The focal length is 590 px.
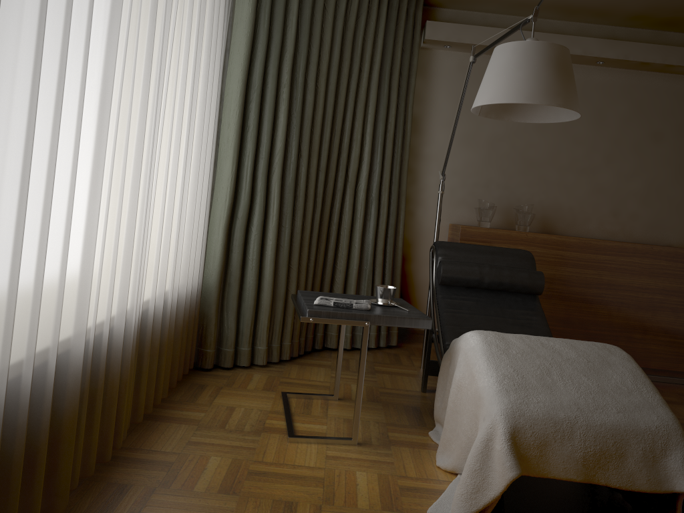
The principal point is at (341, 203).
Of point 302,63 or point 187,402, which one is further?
point 302,63

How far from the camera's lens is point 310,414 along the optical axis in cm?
263

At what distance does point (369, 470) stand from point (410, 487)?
0.17m

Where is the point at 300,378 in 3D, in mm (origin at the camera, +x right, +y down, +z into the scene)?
(-224, 937, 3159)

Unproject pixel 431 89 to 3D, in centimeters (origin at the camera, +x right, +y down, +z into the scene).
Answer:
(66, -84, 436)

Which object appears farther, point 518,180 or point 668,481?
point 518,180

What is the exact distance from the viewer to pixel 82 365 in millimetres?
1631

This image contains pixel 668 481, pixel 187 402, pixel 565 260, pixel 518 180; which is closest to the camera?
pixel 668 481

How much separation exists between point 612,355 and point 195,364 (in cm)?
203

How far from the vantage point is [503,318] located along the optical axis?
120 inches

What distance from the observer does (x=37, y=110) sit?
1.33 metres

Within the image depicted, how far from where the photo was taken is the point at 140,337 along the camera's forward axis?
2.24 metres

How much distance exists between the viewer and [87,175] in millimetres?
1585

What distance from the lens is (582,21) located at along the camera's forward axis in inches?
170

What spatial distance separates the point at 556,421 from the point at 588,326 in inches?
90.6

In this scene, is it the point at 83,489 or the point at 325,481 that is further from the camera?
the point at 325,481

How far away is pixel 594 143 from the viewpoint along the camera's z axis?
14.3 feet

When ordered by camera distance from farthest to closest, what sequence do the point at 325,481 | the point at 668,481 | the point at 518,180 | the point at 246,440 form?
the point at 518,180 → the point at 246,440 → the point at 325,481 → the point at 668,481

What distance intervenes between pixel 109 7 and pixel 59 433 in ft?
3.78

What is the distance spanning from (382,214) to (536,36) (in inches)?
65.2

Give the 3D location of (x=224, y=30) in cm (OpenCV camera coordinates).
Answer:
(-60, -88, 301)

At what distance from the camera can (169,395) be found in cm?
269

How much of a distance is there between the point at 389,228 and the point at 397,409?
146cm
